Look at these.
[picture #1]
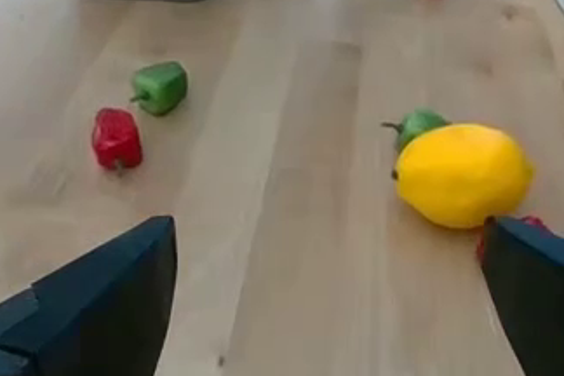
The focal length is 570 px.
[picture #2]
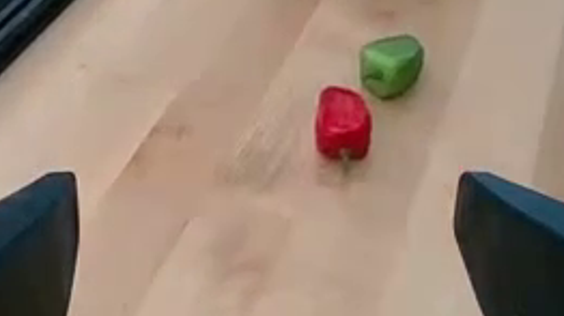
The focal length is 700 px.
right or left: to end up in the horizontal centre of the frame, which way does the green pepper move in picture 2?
left
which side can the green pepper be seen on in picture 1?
left
